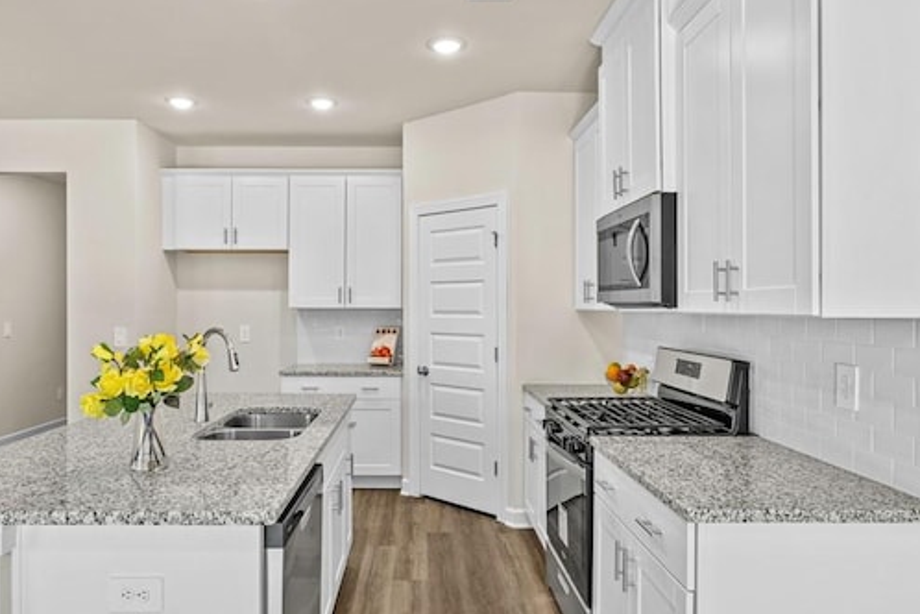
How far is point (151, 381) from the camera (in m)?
1.96
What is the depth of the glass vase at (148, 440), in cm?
201.0
